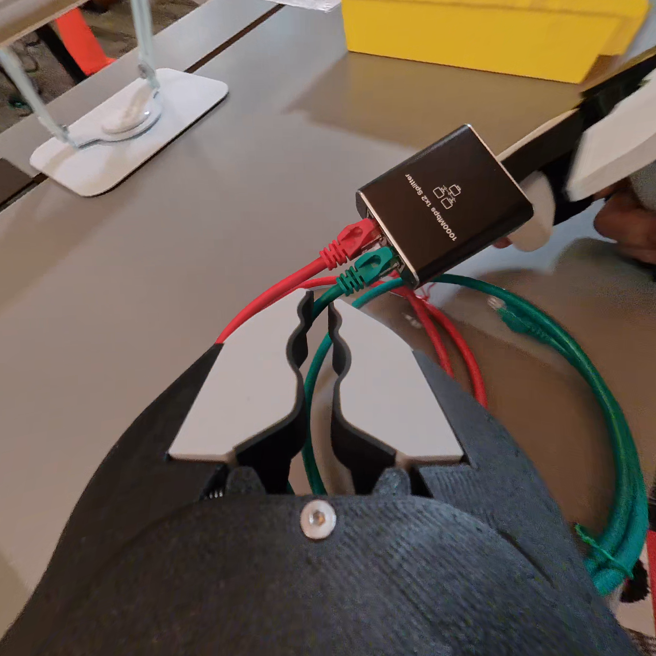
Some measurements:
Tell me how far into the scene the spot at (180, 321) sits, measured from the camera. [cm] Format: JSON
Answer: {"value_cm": 22.6}
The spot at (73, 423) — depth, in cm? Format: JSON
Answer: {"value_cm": 20.1}
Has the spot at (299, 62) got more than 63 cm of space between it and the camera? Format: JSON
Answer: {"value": false}
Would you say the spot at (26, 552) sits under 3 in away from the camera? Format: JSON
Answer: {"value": false}
